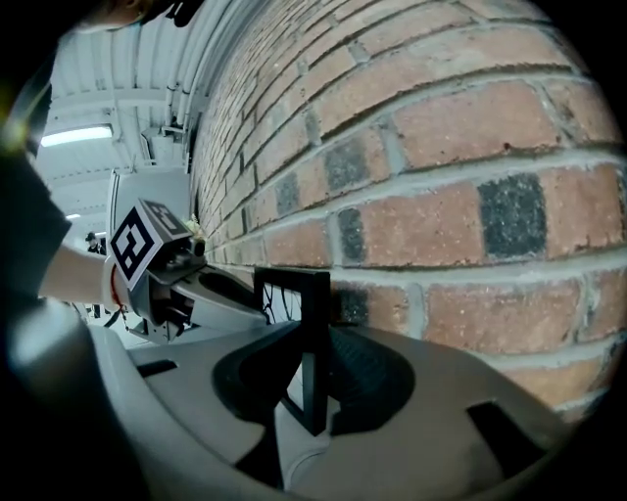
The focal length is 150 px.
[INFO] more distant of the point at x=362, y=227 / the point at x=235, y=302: point at x=235, y=302
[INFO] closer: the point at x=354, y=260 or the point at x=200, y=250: point at x=354, y=260
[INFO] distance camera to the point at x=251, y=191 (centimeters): 22.4
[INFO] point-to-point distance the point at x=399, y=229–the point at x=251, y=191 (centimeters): 22.4
